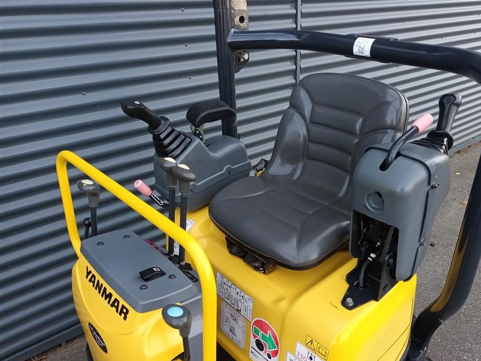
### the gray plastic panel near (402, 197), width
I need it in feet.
Roughly 0.7 feet.

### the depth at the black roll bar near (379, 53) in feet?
The depth is 5.4 feet.

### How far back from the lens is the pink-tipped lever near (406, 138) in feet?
The pink-tipped lever near (406, 138) sits about 4.8 feet away.

